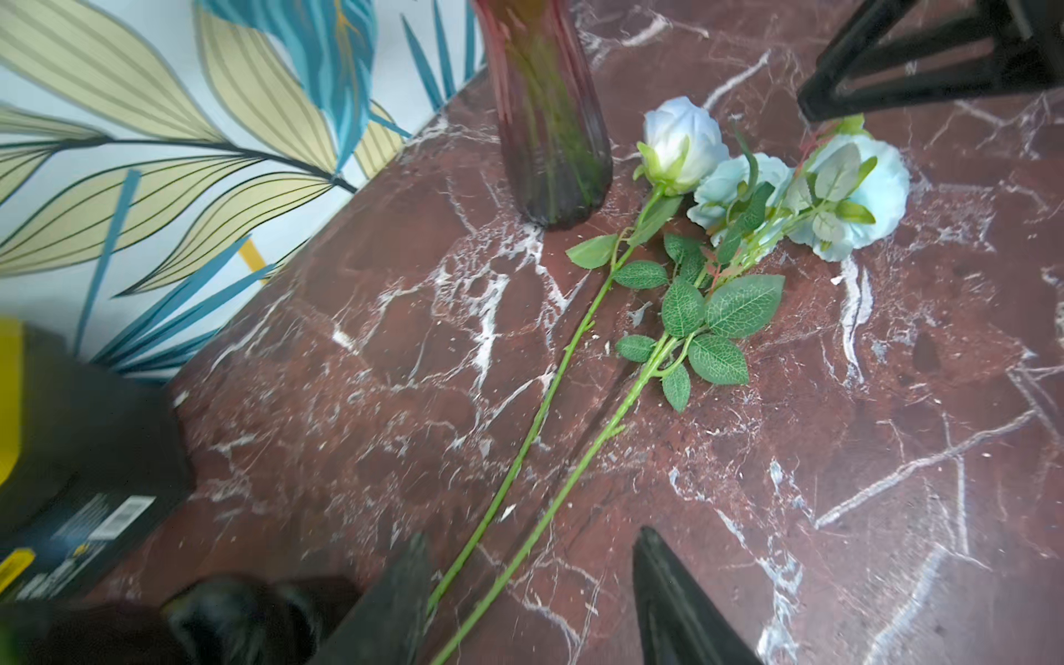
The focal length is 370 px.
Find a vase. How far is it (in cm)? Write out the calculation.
Pixel: (552, 128)
Edge pixels: (498, 118), (597, 100)
Size in pixels = √((597 − 498)² + (118 − 100)²) = 101 px
Real size ≈ 8.5 cm
Depth = focal length × real size ÷ size in pixels = 370 × 8.5 ÷ 101 = 31.1 cm
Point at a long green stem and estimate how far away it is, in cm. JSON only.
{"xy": [666, 342], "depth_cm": 27.3}
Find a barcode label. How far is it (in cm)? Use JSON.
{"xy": [123, 516], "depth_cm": 32.0}
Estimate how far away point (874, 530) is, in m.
0.222
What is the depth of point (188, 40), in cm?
35.7
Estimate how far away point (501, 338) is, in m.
0.345
